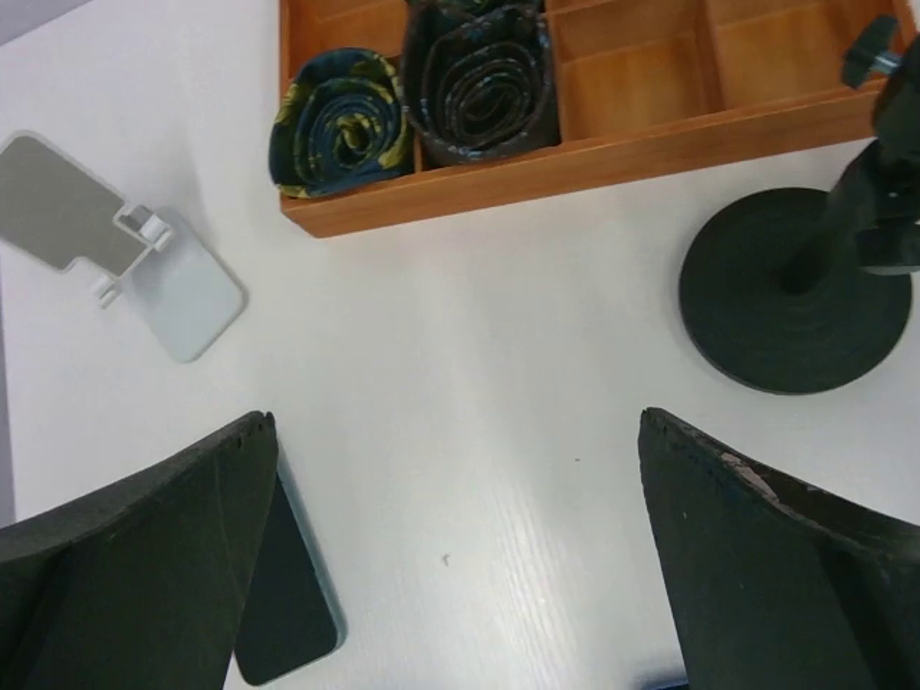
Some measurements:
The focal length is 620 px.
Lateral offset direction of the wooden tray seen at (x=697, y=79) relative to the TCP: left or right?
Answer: Right
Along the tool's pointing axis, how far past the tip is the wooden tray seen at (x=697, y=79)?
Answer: About 274 mm
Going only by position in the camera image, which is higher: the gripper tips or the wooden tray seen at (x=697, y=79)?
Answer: The wooden tray seen at (x=697, y=79)
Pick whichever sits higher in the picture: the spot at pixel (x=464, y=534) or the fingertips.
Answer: The fingertips
